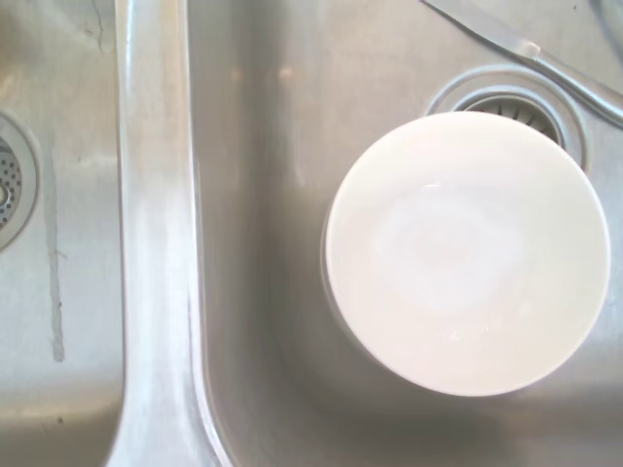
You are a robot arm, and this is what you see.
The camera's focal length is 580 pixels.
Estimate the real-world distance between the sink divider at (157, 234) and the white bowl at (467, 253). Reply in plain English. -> Looks like 18.5 centimetres.
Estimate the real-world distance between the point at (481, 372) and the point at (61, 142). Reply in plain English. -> Looks like 34.0 centimetres.
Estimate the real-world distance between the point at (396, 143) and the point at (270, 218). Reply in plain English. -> Looks like 14.6 centimetres.
